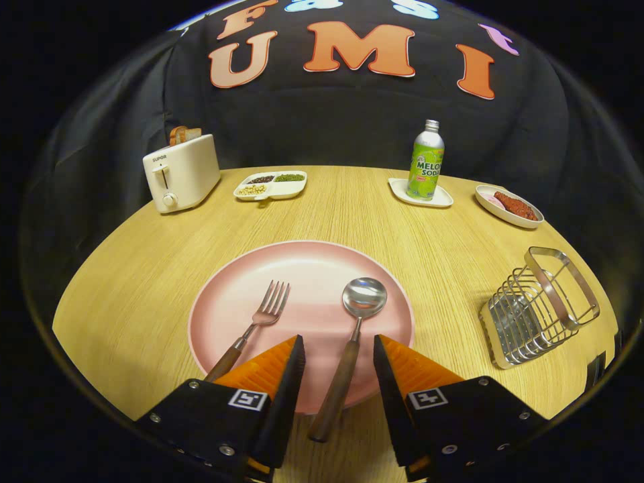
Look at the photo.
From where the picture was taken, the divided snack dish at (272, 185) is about 44.7 centimetres away.
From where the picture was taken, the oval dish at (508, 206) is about 36.2 centimetres away.
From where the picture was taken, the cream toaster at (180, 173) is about 34.5 centimetres away.
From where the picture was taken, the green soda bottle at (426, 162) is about 34.7 centimetres away.
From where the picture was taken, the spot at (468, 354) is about 13.7 centimetres away.
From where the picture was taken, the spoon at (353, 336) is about 15.8 centimetres away.
